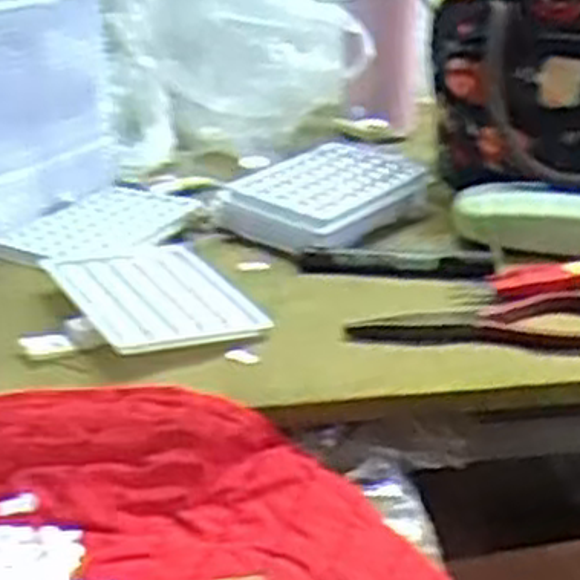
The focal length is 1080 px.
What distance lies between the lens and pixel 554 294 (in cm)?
66.3

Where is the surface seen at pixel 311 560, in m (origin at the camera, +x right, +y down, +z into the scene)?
(0.010, 0.127, 0.502)

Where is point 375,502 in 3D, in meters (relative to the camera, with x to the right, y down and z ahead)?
(0.044, 0.109, 0.550)

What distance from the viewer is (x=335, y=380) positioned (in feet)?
1.901

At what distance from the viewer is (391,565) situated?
494 mm

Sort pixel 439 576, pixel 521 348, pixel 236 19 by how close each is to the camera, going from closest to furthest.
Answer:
pixel 439 576, pixel 521 348, pixel 236 19

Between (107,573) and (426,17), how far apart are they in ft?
2.082

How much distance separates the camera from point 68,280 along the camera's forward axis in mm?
674

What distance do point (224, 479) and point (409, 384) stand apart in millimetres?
113

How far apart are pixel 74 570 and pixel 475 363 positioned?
243 mm

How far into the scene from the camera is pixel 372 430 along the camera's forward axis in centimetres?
58.3

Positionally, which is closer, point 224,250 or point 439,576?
point 439,576

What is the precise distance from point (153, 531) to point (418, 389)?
160 mm

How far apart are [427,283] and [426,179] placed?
0.454 ft

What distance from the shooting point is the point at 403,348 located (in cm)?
61.1

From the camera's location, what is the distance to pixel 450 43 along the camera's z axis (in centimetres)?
78.7

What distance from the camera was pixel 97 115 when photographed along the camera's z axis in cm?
88.0

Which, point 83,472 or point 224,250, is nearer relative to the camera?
point 83,472

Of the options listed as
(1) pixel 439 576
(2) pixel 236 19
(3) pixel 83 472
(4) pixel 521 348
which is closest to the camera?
(1) pixel 439 576

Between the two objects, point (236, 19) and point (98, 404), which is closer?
point (98, 404)

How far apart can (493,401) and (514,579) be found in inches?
11.68

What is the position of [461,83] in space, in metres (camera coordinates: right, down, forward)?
(0.126, -0.151, 0.797)

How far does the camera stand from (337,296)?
675 millimetres
